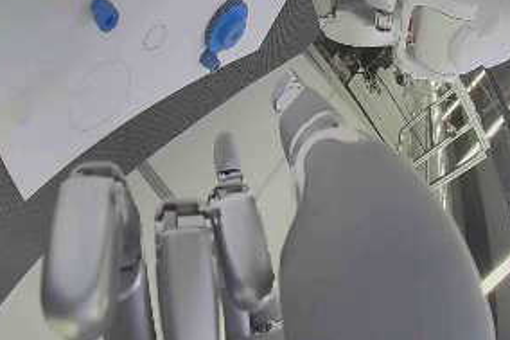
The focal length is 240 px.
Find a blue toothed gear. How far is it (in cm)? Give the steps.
Location: (225, 29)
Edge pixels: (202, 64), (243, 3)
Apparent size = √((243 − 202)² + (64 − 3)²) = 73 px
Actual size ≈ 7.9 cm
Distance from the camera = focal length × actual size ÷ apparent size = 240 × 7.9 ÷ 73 = 26.0 cm
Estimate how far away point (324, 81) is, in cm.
127.1
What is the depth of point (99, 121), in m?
0.187
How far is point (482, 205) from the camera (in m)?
2.308
